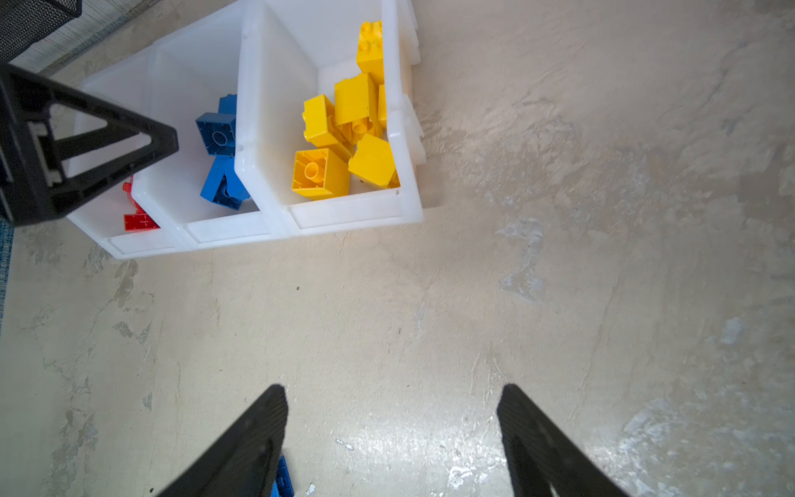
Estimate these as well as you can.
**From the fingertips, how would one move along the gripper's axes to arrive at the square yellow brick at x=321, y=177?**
0.06 m left, 0.03 m up, 0.17 m forward

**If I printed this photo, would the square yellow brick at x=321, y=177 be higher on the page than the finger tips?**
yes

